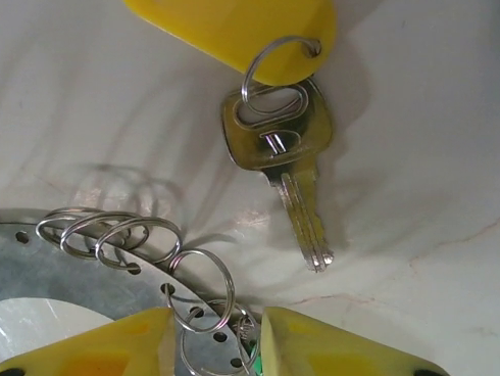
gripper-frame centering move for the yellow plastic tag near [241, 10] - right: 4 mm and up: 67 mm
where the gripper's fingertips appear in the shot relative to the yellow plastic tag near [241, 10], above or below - below
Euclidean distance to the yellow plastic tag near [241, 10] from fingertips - 70 mm
